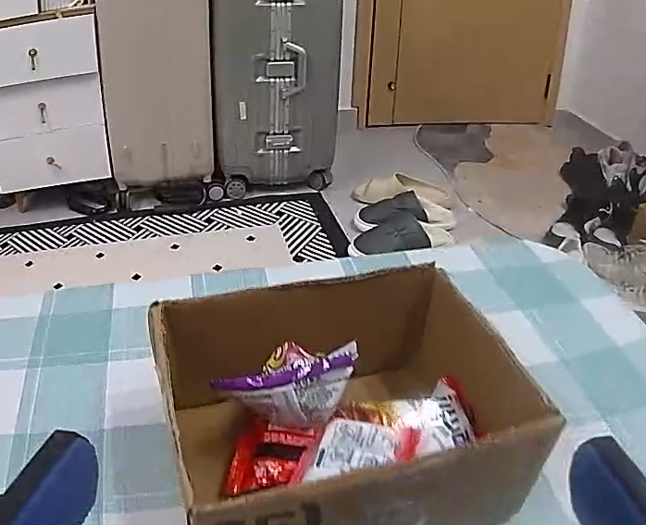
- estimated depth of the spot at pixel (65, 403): 0.48 m
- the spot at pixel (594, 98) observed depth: 2.77 m
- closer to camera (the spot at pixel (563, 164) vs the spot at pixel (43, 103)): the spot at pixel (43, 103)
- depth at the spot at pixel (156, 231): 1.82 m
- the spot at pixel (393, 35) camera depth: 2.48 m
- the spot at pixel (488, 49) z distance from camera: 2.66 m
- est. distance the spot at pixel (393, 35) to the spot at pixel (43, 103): 1.58 m
